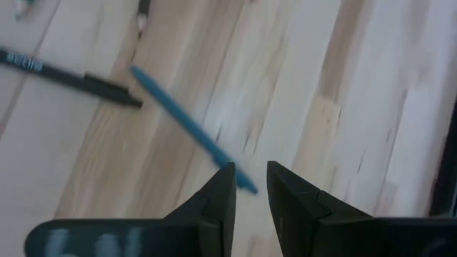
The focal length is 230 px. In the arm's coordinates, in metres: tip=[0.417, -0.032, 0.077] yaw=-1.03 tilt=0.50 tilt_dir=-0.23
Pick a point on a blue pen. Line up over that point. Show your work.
Blue pen: at (221, 159)
Going straight down, the gripper lands at: (205, 150)
Offset right in the picture ≈ 0.014 m
Offset up in the picture ≈ -0.008 m
Picture right, in the arm's axes = (cos(yaw), sin(yaw)) = (cos(-1.03), sin(-1.03)) = (0.515, -0.857)
Picture up, in the arm's axes = (-sin(yaw), cos(yaw)) = (0.857, 0.515)
Move = offset right × picture right + offset up × picture up = 0.014 × (0.515, -0.857) + (-0.008) × (0.857, 0.515) = (0.000, -0.016) m
Goal = tip + move = (0.417, -0.032) + (0.000, -0.016) = (0.417, -0.048) m
Distance to move = √(0.000² + (-0.016)²) = 0.016 m
Lined up already (within 0.02 m)? 0.016 < 0.02, so yes
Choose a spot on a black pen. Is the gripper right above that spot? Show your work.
Black pen: at (89, 84)
Going straight down, the gripper lands at: (205, 150)
Offset right in the picture ≈ -0.083 m
Offset up in the picture ≈ 0.049 m
Picture right, in the arm's axes = (cos(yaw), sin(yaw)) = (cos(-1.03), sin(-1.03)) = (0.515, -0.857)
Picture up, in the arm's axes = (-sin(yaw), cos(yaw)) = (0.857, 0.515)
Move = offset right × picture right + offset up × picture up = -0.083 × (0.515, -0.857) + 0.049 × (0.857, 0.515) = (-0.001, 0.096) m
Goal = tip + move = (0.417, -0.032) + (-0.001, 0.096) = (0.416, 0.064) m
Distance to move = √((-0.001)² + 0.096²) = 0.096 m
Lined up (within 0.02 m)? 0.096 ≥ 0.02, so no
